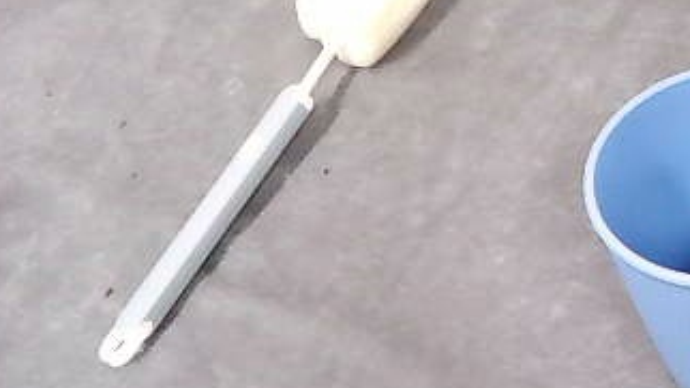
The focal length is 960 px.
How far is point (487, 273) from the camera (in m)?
0.420
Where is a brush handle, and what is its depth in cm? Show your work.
Pixel: (155, 296)
Edges: (108, 361), (304, 90)
Size in the image = √((304 − 108)² + (361 − 90)²) = 334 px
Actual size ≈ 16.8 cm
Distance = focal length × actual size / size in the image = 960 × 16.8 / 334 = 48.3 cm
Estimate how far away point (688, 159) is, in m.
0.315
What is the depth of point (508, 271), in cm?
41.7
